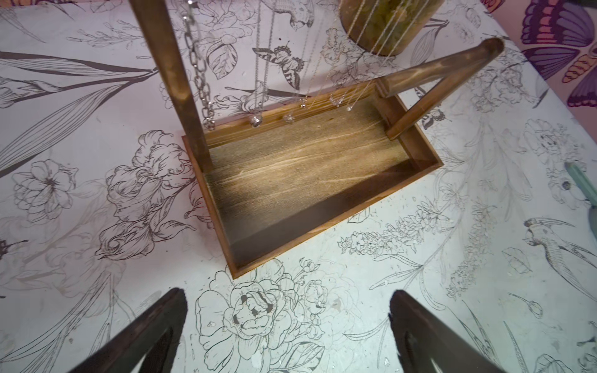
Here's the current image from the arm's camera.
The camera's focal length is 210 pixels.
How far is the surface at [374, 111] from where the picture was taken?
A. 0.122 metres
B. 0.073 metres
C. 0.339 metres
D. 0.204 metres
C. 0.339 metres
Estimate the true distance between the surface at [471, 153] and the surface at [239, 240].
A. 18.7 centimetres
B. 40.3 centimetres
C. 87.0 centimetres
B. 40.3 centimetres
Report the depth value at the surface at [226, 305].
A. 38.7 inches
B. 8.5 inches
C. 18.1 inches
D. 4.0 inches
B. 8.5 inches
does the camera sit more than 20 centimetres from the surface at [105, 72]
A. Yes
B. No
A. Yes
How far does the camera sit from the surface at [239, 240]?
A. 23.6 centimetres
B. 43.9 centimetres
A. 23.6 centimetres
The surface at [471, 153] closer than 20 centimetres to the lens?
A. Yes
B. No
B. No
